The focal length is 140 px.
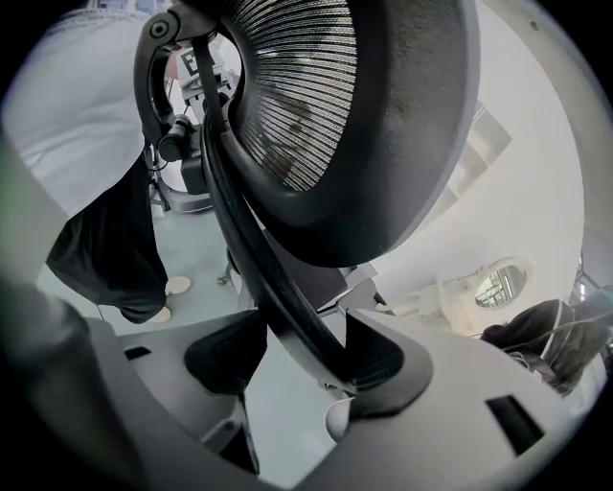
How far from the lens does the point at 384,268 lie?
868 mm

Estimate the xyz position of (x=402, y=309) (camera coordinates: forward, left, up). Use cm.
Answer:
(136.8, -107.4, -73.4)

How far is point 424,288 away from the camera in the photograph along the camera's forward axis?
3.808 ft

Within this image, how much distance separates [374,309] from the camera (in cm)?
154.8

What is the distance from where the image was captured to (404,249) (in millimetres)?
1063

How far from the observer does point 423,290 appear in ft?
3.776

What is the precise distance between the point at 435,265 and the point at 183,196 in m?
2.264

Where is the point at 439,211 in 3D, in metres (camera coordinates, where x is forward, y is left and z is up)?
(0.820, -0.959, 0.235)

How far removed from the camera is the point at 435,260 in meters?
1.068

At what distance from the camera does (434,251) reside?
1.033m

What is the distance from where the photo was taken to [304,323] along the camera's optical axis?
85 millimetres

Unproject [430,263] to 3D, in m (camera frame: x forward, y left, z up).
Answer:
(1.100, -1.150, -0.181)

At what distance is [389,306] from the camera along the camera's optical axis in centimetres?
147.9
